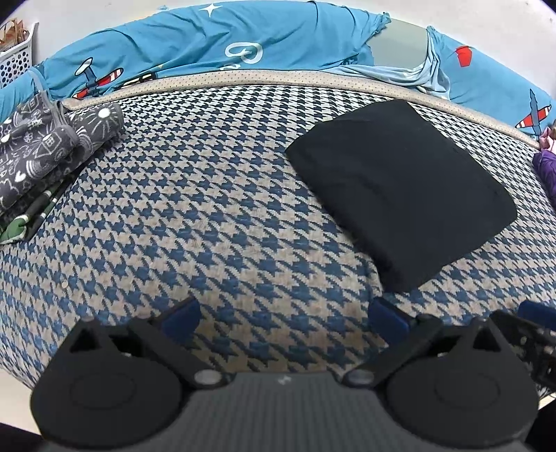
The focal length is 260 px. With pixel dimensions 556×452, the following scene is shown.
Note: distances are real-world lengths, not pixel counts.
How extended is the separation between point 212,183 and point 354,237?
6.06 inches

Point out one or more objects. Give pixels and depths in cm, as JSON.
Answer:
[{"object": "houndstooth cover", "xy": [208, 216], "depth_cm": 22.9}, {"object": "black garment", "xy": [399, 187], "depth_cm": 22.1}]

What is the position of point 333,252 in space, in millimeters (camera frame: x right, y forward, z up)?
(40, 209, -10)

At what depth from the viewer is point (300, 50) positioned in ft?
1.33

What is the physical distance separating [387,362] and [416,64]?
57.6cm

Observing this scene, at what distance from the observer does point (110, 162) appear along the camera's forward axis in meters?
0.28

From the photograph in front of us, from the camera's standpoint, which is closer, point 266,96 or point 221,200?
point 221,200

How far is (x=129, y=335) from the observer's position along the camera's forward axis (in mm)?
81

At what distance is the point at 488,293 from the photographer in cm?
18.2

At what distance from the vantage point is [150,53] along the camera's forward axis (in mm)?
386

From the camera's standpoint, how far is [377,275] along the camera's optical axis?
0.635ft

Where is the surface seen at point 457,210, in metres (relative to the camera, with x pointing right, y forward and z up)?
(0.164, 0.206, 0.028)

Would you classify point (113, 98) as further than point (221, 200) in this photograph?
Yes

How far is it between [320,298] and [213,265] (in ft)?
0.28

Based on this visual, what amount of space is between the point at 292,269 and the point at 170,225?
118mm

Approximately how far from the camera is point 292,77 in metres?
0.42

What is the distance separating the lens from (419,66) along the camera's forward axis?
396 mm

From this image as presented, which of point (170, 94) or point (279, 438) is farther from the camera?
point (170, 94)
